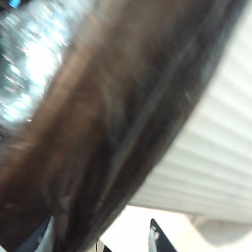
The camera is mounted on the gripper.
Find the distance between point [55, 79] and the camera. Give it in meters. 0.074 meters.
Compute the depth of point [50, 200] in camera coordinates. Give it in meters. 0.091 meters.
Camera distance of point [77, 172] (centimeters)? 8.7 centimeters.
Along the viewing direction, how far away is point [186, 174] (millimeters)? 116 millimeters.
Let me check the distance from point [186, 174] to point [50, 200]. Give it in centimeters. 6.3 centimeters.
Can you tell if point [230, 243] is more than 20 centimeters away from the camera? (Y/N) Y.
